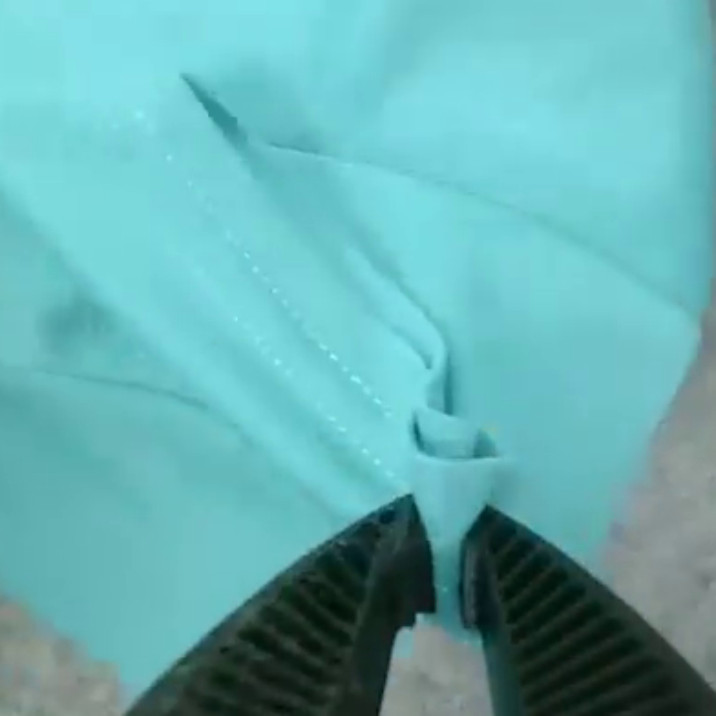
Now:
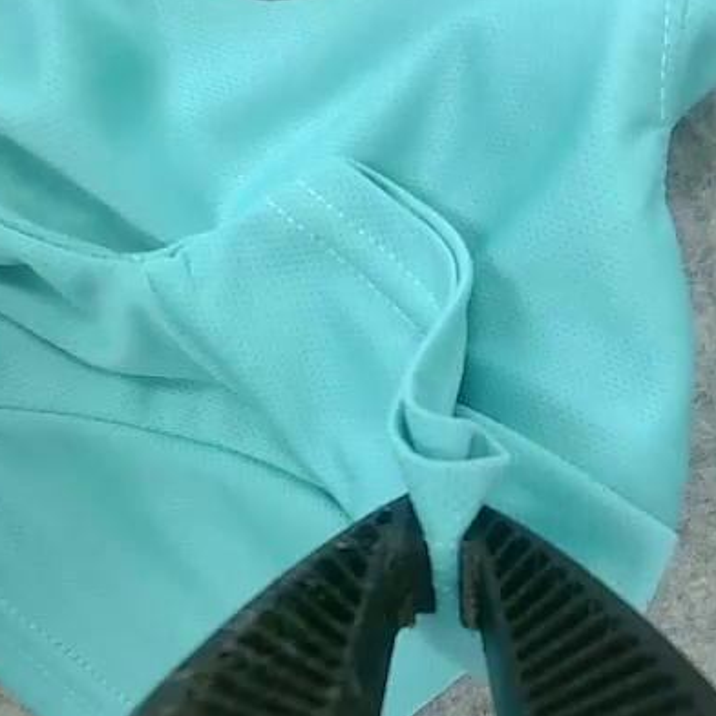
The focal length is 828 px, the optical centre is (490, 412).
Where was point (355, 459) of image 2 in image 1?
[267, 403]
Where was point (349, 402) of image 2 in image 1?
[255, 350]
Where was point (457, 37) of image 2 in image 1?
out of view
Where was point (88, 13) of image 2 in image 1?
out of view
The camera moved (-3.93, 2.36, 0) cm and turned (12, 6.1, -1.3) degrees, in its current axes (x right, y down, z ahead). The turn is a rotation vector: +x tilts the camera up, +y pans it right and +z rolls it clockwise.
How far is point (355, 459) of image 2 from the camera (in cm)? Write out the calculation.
Match in image 1: (267, 403)
Lens distortion: small
Corrected for the turn = (267, 403) rotated by (-12, -6.1, 1.3) degrees = (162, 575)
Disparity in x = 162 - 355 = -193 px
Pixels from centre = 162 - 490 = -328 px
Depth = (focal length * move right - pixels from centre * move ahead) / disparity = (828 * (-3.93) - (-328) * 0) / (-193) = (-3254.04 - 0) / (-193) = -3254.04 / (-193) = 16.9 cm
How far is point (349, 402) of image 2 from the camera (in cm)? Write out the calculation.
Match in image 1: (255, 350)
Lens distortion: small
Corrected for the turn = (255, 350) rotated by (-12, -6.1, 1.3) degrees = (154, 519)
Disparity in x = 154 - 349 = -195 px
Pixels from centre = 154 - 490 = -336 px
Depth = (focal length * move right - pixels from centre * move ahead) / disparity = (828 * (-3.93) - (-336) * 0) / (-195) = (-3254.04 - 0) / (-195) = -3254.04 / (-195) = 16.7 cm
